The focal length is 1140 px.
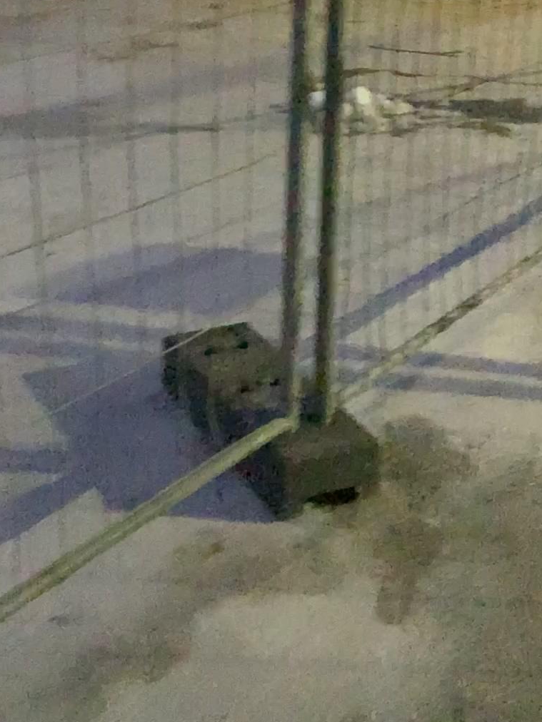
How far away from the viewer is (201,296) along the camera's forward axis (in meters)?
3.31

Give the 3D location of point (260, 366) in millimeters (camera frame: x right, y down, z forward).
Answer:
(-25, 12, 2724)

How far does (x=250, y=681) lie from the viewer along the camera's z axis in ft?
6.54

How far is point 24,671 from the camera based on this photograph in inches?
77.8

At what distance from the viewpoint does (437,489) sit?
2.55 meters

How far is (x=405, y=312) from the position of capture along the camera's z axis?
3.38 m

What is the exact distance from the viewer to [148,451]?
102 inches

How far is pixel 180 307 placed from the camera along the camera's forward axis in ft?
10.6

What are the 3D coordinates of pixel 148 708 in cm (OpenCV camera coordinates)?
(-20, 57, 192)

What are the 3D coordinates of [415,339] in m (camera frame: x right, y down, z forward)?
(0.40, -0.06, 3.22)

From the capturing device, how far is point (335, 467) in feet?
8.11

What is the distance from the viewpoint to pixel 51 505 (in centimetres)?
239
